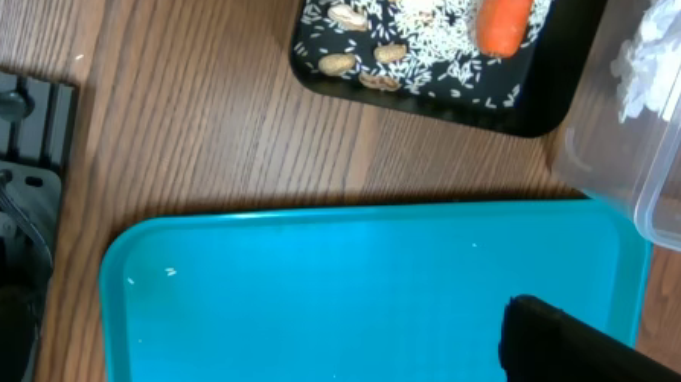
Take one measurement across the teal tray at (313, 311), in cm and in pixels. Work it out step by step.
Real size ≈ 41.6 cm
Edge pixels: (103, 317), (641, 303)
Size in the image = sqrt((641 - 103)^2 + (317 - 303)^2) = 538 px
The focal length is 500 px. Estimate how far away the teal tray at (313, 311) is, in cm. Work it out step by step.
Depth = focal length * real size / size in the image = 500 * 41.6 / 538 = 38.7 cm
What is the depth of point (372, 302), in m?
0.380
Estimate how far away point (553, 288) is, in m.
0.393
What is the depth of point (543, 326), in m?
0.083
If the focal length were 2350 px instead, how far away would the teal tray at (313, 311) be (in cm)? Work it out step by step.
Depth = focal length * real size / size in the image = 2350 * 41.6 / 538 = 181.7 cm
